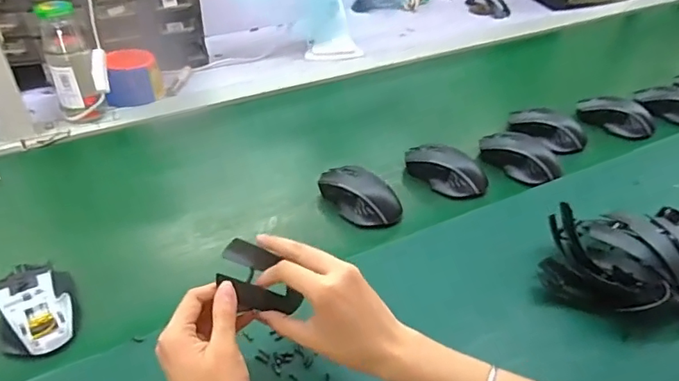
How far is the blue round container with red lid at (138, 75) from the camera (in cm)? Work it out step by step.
Opposite edges: (134, 48), (134, 107)
Physical size ~ 9.6 cm
Apparent size = 107 - 48 = 59 px
Focal length ~ 510 px
Depth = focal length * physical size / apparent size = 510 * 9.6 / 59 = 83.0 cm
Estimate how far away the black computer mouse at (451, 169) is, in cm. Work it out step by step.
Opposite edges: (406, 152), (486, 192)
Physical size ~ 12.4 cm
Apparent size = sqrt((486 - 406)**2 + (192 - 152)**2) = 89 px
Depth = focal length * physical size / apparent size = 510 * 12.4 / 89 = 71.1 cm
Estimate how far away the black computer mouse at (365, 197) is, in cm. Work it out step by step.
Opposite edges: (331, 168), (392, 227)
Physical size ~ 10.9 cm
Apparent size = sqrt((392 - 331)**2 + (227 - 168)**2) = 85 px
Depth = focal length * physical size / apparent size = 510 * 10.9 / 85 = 65.4 cm
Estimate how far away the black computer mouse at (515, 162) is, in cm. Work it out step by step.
Opposite edges: (485, 136), (554, 180)
Physical size ~ 11.8 cm
Apparent size = sqrt((554 - 485)**2 + (180 - 136)**2) = 82 px
Depth = focal length * physical size / apparent size = 510 * 11.8 / 82 = 73.4 cm
